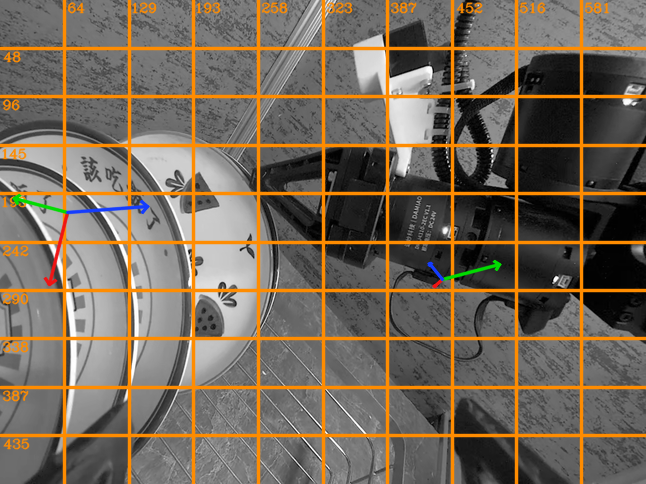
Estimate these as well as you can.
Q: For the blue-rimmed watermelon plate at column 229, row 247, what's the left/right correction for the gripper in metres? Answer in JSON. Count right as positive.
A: {"right_m": -0.05}
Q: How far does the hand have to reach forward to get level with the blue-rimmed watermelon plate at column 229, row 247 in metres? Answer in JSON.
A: {"result_m": 0.18}
